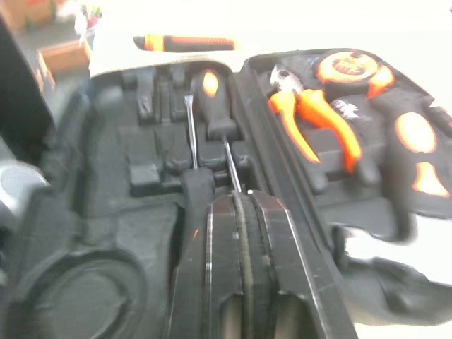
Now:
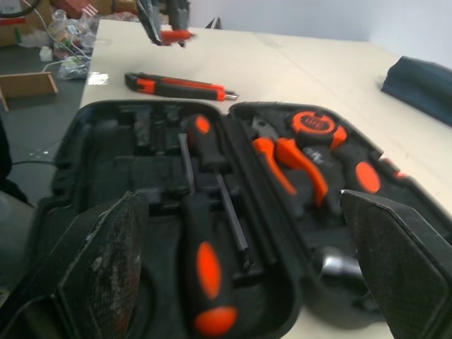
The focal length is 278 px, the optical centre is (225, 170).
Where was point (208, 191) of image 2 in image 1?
[213, 164]
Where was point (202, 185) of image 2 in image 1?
[205, 157]
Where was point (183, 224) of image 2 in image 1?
[181, 206]
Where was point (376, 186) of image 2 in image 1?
[427, 142]
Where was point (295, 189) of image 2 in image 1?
[316, 155]
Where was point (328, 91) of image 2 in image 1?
[373, 22]
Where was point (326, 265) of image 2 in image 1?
[349, 251]
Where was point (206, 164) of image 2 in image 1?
[212, 131]
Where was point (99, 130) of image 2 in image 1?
[102, 101]
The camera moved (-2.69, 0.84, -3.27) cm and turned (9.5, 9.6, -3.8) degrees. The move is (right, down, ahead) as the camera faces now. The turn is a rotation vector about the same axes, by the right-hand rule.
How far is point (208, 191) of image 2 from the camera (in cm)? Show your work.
Same point in image 1: (213, 164)
Lens distortion: small
With the camera's turn undone = (213, 164) rotated by (-9.5, -9.6, 3.8) degrees = (164, 208)
Shift in x = 164 - 208 = -44 px
Pixels from centre = 164 - 225 = -61 px
Depth = (focal length * move right - pixels from centre * move ahead) / shift = (278 * (-2.69) - (-61) * (-3.27)) / (-44) = (-747.82 - 199.47) / (-44) = -947.29 / (-44) = 21.5 cm
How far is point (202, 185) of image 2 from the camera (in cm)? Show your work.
Same point in image 1: (205, 157)
Lens distortion: small
With the camera's turn undone = (205, 157) rotated by (-9.5, -9.6, 3.8) degrees = (156, 201)
Shift in x = 156 - 202 = -46 px
Pixels from centre = 156 - 225 = -69 px
Depth = (focal length * move right - pixels from centre * move ahead) / shift = (278 * (-2.69) - (-69) * (-3.27)) / (-46) = (-747.82 - 225.63) / (-46) = -973.45 / (-46) = 21.2 cm
